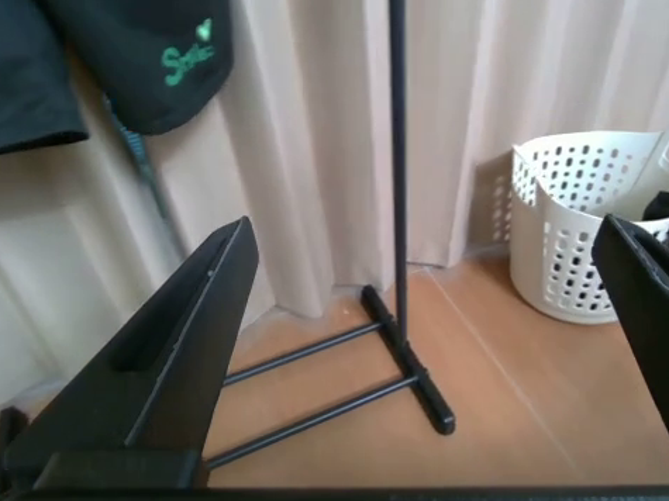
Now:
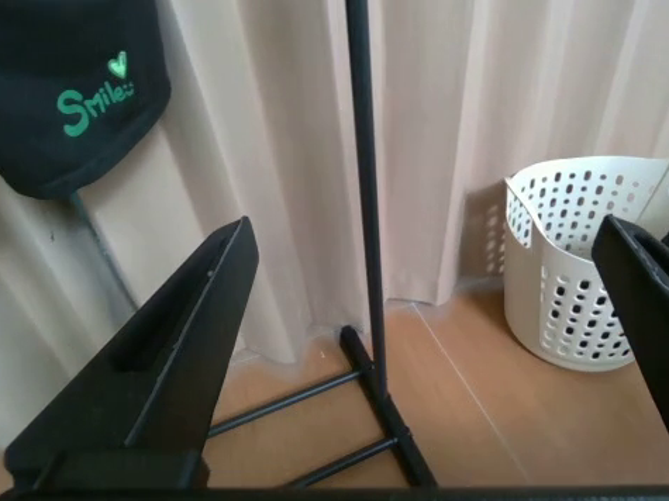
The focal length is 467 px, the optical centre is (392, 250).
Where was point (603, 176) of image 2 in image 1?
[600, 150]
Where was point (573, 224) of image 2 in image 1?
[573, 195]
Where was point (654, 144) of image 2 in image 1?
[648, 117]
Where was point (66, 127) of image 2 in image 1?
[168, 77]
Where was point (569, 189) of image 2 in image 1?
[569, 162]
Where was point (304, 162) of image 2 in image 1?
[336, 129]
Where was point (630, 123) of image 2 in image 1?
[623, 101]
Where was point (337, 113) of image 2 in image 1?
[368, 83]
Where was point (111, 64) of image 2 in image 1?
[199, 28]
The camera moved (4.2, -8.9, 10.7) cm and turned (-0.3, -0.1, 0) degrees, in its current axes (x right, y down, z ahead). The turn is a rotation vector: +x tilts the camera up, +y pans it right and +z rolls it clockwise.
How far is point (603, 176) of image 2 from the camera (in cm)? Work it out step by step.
In image 1: (600, 150)
Lens distortion: small
Without the rotation = (600, 150) rotated by (0.3, 0.1, 0) degrees = (601, 147)
Parallax in y = 147 - 176 = -29 px
Pixels from centre = 147 - 250 = -103 px
Depth = (focal length · move down - pixels from centre · move ahead) / parallax = (467 · (-8.9) - (-103) · 10.7) / (-29) = (-4156.3 - (-1102.1)) / (-29) = -3054.2 / (-29) = 105.3 cm
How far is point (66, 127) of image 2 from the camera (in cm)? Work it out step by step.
In image 1: (168, 77)
Lens distortion: small
Without the rotation = (168, 77) rotated by (0.3, 0.1, 0) degrees = (169, 74)
Parallax in x = 169 - 66 = 103 px
Pixels from centre = 169 - 392 = -223 px
Depth = (focal length · move right - pixels from centre · move ahead) / parallax = (467 · 4.2 - (-223) · 10.7) / 103 = (1961.4 - (-2386.1)) / 103 = 4347.5 / 103 = 42.2 cm
